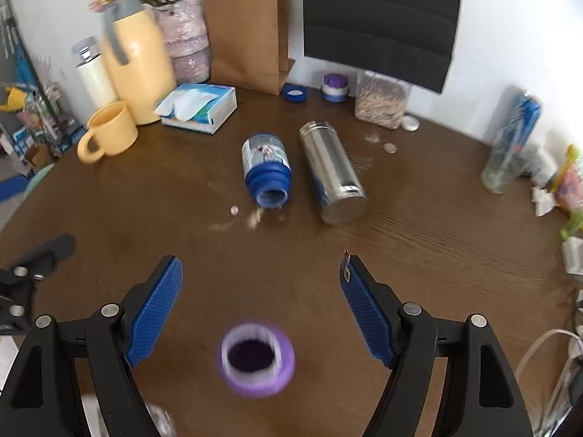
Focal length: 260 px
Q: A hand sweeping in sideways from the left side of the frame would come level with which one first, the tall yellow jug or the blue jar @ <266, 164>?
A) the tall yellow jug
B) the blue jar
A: A) the tall yellow jug
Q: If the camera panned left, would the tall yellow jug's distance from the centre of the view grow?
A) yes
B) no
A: B) no
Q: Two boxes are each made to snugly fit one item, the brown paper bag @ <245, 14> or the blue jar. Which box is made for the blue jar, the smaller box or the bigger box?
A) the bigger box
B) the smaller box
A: B) the smaller box
